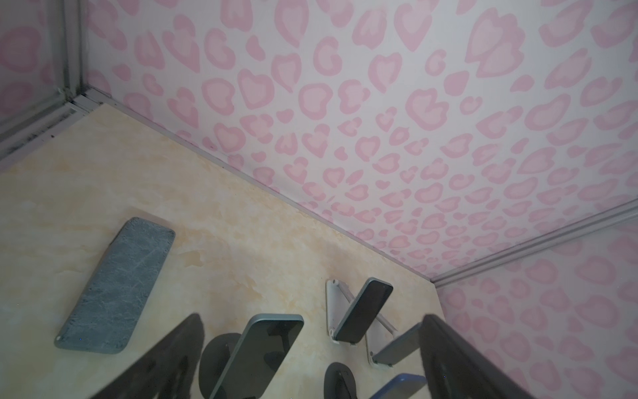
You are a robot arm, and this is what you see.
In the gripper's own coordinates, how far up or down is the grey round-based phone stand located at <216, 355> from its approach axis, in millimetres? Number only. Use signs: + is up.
-263

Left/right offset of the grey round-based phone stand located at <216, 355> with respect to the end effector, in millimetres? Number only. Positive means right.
-145

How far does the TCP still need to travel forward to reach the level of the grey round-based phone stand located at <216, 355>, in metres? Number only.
0.140

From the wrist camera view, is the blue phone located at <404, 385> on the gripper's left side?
Nope

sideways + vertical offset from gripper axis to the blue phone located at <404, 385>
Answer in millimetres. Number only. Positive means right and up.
(139, -297)

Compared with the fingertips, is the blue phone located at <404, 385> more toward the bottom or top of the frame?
Bottom

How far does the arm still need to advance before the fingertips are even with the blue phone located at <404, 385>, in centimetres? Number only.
11.7

